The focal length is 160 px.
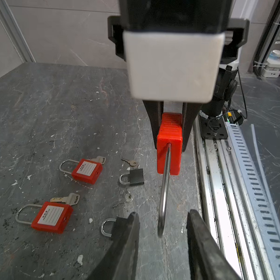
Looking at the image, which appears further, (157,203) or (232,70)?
(232,70)

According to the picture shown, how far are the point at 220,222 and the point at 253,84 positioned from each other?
21.24 inches

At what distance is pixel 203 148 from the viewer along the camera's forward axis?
15.36 inches

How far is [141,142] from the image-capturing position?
0.41 metres

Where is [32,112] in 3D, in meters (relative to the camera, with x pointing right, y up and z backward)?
(-0.311, 0.078, -0.516)

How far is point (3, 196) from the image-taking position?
34.6 centimetres

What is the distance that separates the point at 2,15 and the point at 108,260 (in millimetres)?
928

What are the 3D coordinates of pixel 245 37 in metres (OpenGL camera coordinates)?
(0.077, 0.070, -0.102)

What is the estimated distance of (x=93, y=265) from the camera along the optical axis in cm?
25.8

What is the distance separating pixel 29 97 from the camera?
0.57 m

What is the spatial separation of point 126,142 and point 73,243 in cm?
21.5

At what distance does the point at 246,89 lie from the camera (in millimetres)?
536

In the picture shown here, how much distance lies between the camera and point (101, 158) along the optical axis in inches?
15.06

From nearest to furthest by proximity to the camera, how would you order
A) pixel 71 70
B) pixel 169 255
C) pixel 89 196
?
pixel 169 255 → pixel 89 196 → pixel 71 70

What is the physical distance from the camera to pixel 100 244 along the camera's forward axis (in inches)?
10.79

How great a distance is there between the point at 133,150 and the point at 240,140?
11.22 inches

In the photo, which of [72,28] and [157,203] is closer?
[157,203]
